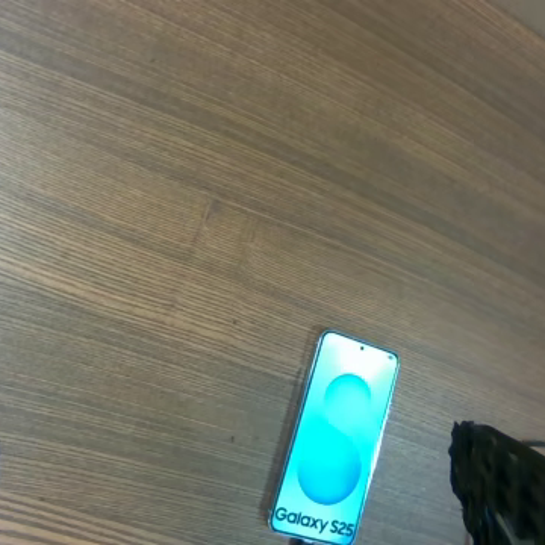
The phone, left of the hand or right of it?
Right
Going 34 centimeters along the direction the fingers point: short of the phone still?
No
